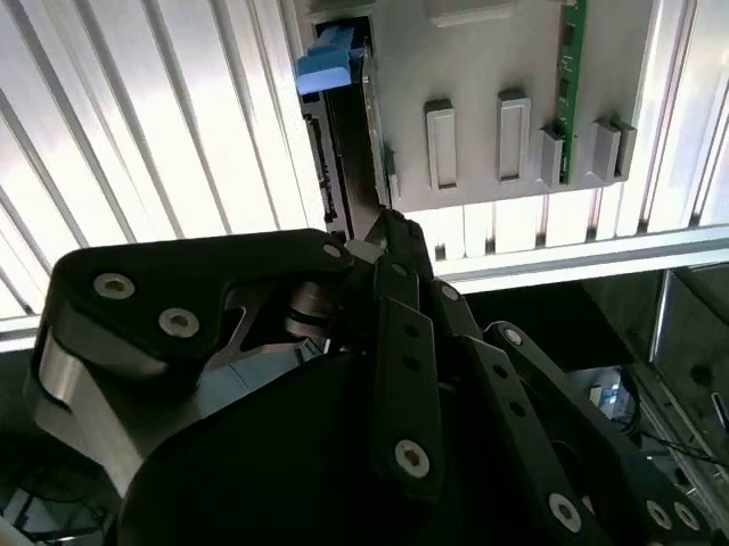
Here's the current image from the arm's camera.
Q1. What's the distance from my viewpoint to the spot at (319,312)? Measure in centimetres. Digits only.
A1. 11.0

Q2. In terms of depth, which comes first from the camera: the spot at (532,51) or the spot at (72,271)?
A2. spot at (72,271)

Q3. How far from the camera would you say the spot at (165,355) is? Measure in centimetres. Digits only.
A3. 6.8

